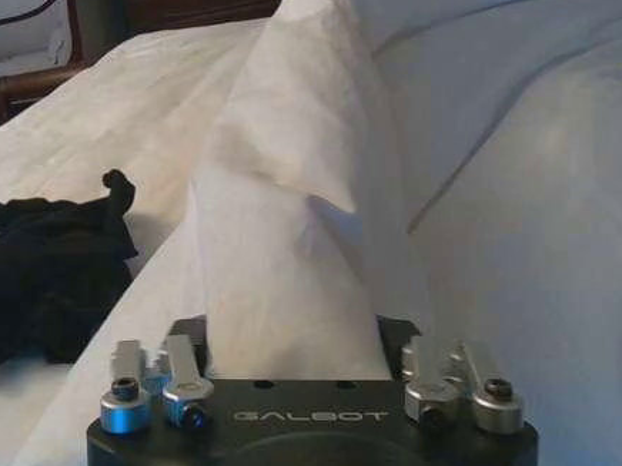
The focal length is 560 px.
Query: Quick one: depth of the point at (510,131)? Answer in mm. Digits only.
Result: 465
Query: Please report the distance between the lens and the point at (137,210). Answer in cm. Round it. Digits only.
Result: 66
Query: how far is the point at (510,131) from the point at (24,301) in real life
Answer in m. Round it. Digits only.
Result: 0.43
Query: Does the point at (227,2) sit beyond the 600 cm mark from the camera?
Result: No.
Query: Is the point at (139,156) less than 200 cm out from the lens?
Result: Yes.
